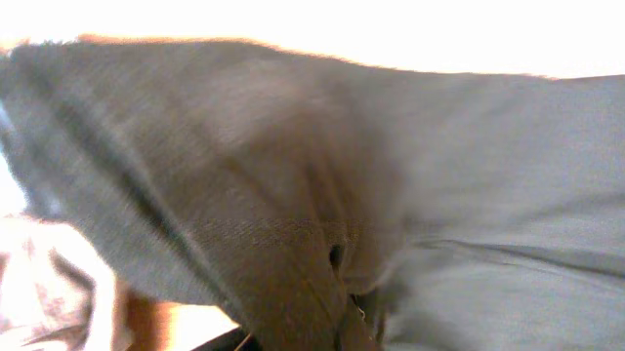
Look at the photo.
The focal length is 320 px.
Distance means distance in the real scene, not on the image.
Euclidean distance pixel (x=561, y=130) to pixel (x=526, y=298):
12.1cm.
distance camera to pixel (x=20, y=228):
19.4cm.
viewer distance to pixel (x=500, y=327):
22.6cm.
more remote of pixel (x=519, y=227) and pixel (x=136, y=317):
Pixel (x=136, y=317).
